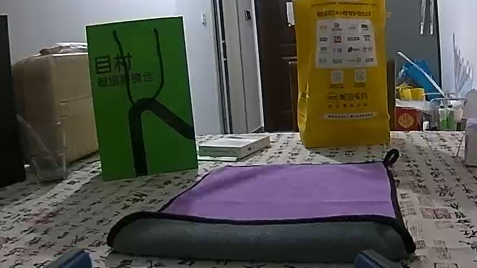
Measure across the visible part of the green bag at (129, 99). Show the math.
True size ~ 16.9 cm
Opposite edges: (93, 103), (189, 93)
Size in the image = sqrt((189 - 93)**2 + (103 - 93)**2) = 97 px
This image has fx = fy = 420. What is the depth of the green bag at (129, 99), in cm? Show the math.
Depth = focal length * true size / size in the image = 420 * 16.9 / 97 = 73.2 cm
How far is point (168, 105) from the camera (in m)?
0.731
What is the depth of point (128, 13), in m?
3.262
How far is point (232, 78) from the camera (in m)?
4.590
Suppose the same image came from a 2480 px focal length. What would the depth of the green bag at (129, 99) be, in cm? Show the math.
Depth = focal length * true size / size in the image = 2480 * 16.9 / 97 = 432.1 cm
